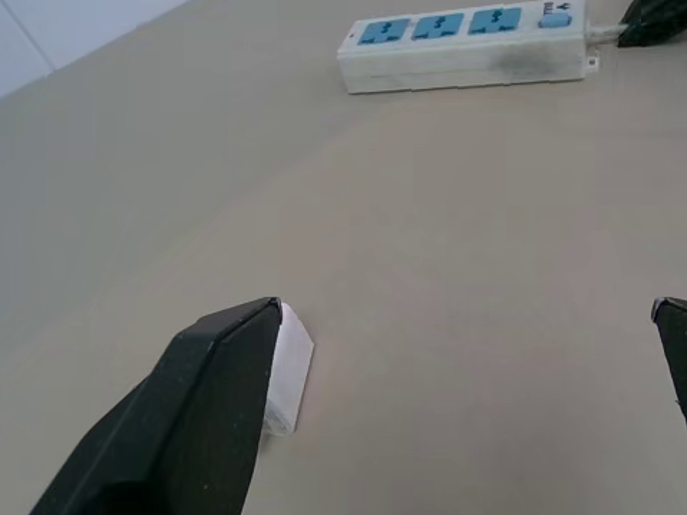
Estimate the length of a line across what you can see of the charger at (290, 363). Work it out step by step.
Real span ~ 4.9 cm
Edge pixels: (280, 435), (298, 318)
Span in the image = sqrt((298 - 280)**2 + (435 - 318)**2) = 118 px
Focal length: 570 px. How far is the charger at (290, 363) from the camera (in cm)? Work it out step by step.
Depth = focal length * real span / span in the image = 570 * 4.9 / 118 = 23.7 cm
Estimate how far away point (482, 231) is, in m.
0.297
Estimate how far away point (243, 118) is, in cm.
42.7
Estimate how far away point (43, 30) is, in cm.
56.5
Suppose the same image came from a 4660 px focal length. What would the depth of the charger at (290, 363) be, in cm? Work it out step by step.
Depth = focal length * real span / span in the image = 4660 * 4.9 / 118 = 193.5 cm
